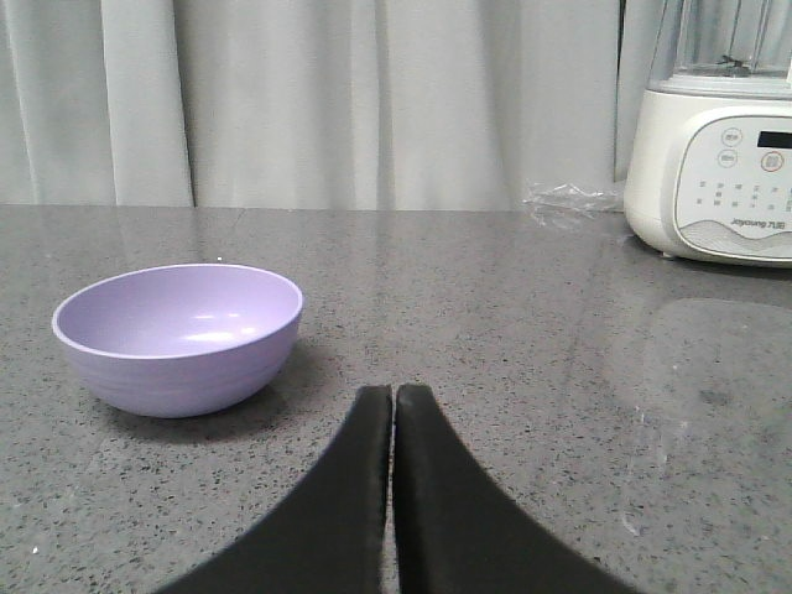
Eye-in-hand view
**Question:** How much does the wrist need to advance for the fingertips to be even with the bowl? Report lengths in mm.
**Answer:** Close to 256 mm.

